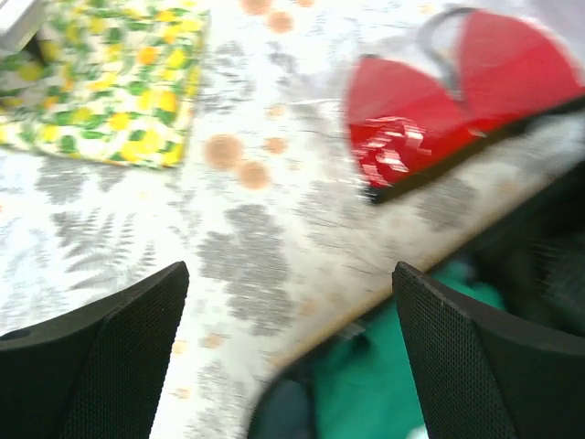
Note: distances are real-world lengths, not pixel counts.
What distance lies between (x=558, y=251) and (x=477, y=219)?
0.368 ft

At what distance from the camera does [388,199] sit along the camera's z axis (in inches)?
14.11

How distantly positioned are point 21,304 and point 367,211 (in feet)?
1.18

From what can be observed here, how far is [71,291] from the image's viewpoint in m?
0.36

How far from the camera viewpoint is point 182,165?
0.37 meters

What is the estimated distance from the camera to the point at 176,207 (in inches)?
14.40

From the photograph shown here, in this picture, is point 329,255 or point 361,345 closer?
point 361,345

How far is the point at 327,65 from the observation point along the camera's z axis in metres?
0.38

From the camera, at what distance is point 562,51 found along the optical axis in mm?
373

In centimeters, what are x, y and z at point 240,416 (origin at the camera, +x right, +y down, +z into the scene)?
(-4.8, 18.0, 33.2)

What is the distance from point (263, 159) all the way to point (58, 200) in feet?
0.72

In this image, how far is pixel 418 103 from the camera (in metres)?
0.37

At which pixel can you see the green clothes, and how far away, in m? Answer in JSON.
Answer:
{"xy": [388, 375], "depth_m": 0.247}

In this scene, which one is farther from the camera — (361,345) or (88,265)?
(88,265)

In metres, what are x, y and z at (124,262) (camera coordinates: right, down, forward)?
(-0.169, 0.040, 0.359)

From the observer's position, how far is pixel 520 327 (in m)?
0.08

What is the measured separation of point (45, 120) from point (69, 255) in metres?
0.14

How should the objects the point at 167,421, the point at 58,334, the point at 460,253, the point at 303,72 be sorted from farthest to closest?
the point at 303,72, the point at 167,421, the point at 460,253, the point at 58,334
